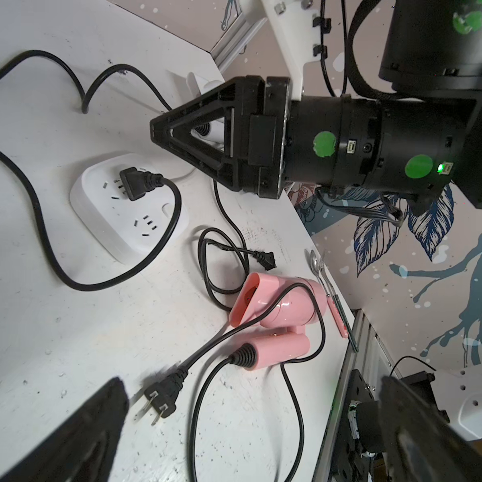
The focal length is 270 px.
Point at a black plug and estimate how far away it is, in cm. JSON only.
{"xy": [138, 183], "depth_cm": 25.7}
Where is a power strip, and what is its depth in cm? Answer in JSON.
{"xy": [128, 225], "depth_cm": 25.2}
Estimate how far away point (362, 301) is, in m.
0.705
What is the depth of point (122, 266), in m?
0.263
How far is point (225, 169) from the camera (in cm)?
18.5
